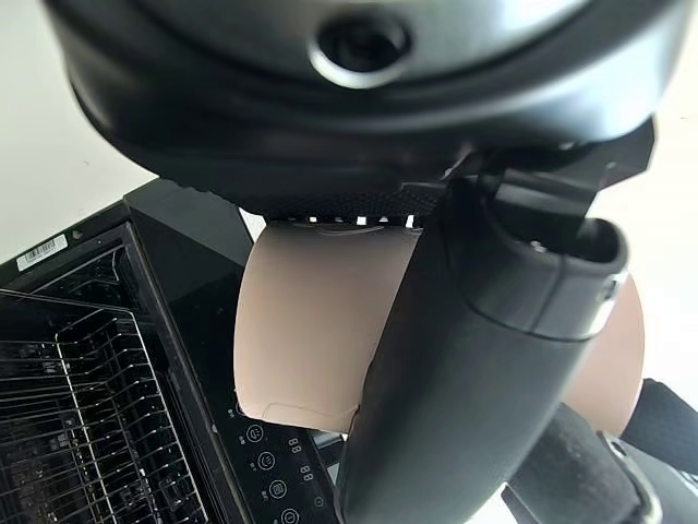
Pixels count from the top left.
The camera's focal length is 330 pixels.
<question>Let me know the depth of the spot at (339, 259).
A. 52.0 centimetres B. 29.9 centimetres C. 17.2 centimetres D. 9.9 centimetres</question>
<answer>D</answer>
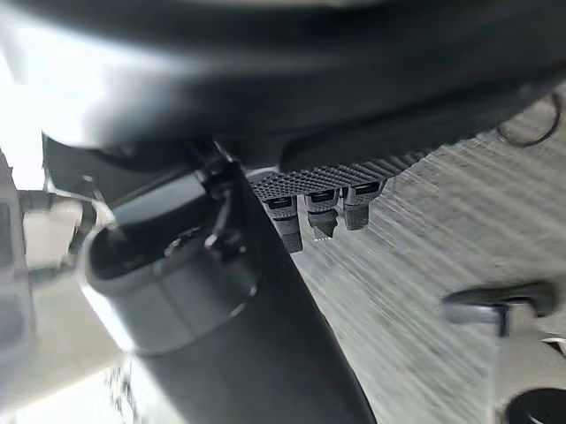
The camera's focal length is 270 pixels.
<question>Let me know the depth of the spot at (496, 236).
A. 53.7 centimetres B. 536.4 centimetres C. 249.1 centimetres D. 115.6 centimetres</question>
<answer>A</answer>
